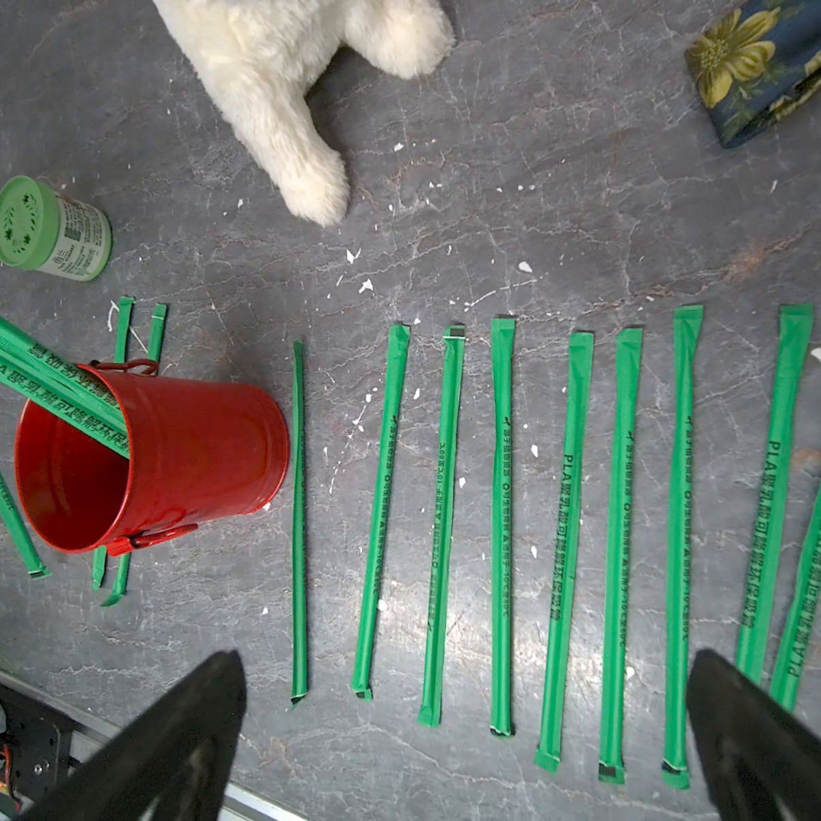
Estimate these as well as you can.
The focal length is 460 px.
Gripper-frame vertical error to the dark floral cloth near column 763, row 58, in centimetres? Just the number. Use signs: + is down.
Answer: -13.2
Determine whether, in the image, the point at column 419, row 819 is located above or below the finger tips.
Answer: below
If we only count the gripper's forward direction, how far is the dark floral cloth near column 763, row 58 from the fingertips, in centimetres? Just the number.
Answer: 21.1
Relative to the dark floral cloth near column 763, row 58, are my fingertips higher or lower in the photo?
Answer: lower
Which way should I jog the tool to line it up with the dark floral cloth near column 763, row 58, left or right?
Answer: right
